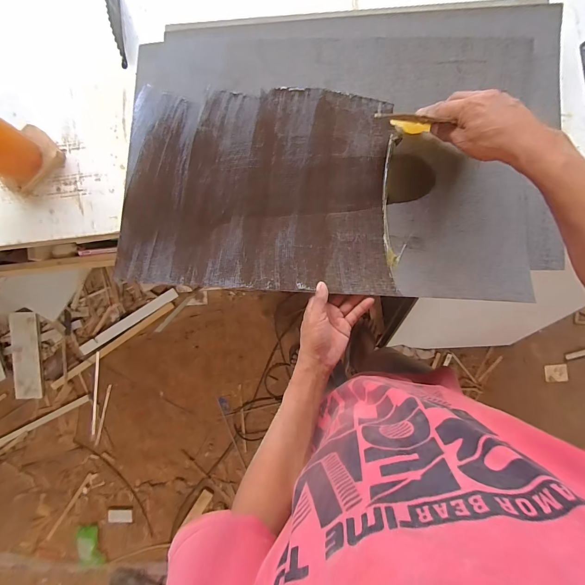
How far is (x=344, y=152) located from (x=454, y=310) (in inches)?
41.28

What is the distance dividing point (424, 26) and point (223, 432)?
4.581 ft

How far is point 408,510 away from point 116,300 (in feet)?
4.50

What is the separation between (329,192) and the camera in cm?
47.5

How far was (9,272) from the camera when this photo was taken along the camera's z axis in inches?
31.24

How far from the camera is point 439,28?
46.7cm

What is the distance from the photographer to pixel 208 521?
12.39 inches

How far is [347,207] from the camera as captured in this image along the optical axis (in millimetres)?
472

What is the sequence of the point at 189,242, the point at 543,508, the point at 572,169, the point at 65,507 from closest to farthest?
the point at 543,508
the point at 572,169
the point at 189,242
the point at 65,507

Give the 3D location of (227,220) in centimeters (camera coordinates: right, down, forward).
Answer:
(-10.3, -11.4, 48.1)

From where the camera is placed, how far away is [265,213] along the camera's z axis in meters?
0.48

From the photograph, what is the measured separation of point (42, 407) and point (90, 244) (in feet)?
3.35

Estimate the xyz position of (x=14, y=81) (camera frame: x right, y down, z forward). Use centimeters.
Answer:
(-50.5, -38.4, 55.5)

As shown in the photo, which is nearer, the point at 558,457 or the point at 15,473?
the point at 558,457

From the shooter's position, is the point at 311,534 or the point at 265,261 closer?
the point at 311,534

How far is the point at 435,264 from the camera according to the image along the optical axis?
0.45m

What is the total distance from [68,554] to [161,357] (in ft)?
2.99

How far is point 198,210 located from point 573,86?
2.111ft

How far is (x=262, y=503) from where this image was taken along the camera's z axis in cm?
35.0

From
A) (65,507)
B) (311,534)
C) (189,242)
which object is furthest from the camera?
(65,507)

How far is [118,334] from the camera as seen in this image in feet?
4.26

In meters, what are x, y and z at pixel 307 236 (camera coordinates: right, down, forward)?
(0.022, -0.086, 0.470)

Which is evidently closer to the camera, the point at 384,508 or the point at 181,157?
the point at 384,508
